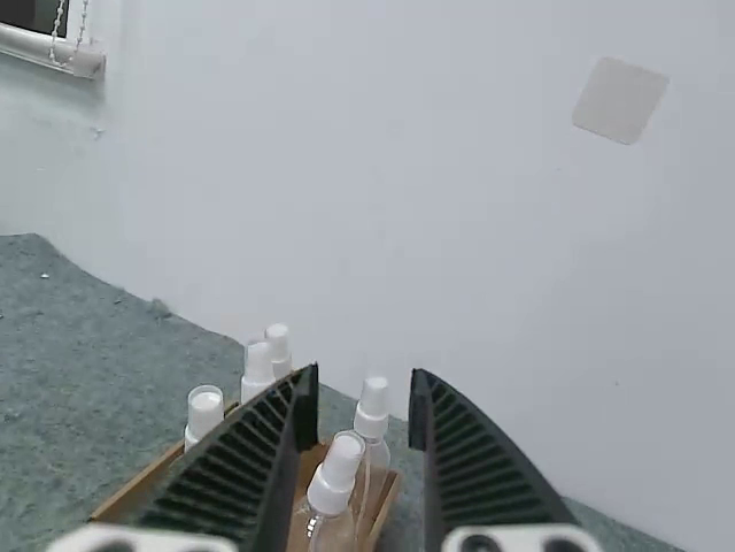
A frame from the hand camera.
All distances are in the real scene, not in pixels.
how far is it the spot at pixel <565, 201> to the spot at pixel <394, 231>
roughly 16.4 cm

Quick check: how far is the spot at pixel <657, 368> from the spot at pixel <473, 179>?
roughly 23.4 cm

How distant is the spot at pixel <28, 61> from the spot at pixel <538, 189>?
roughly 62.8 cm

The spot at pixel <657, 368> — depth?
roughly 46.1 cm

